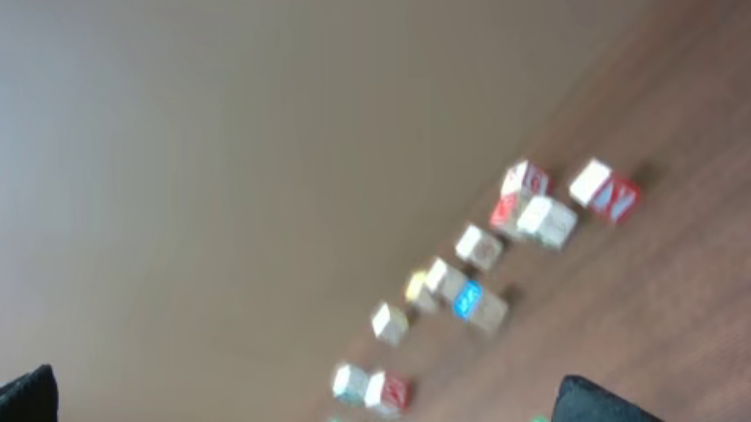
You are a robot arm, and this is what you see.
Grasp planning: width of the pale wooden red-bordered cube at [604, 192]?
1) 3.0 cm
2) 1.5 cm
1
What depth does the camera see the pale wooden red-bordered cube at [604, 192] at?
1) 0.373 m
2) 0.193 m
1
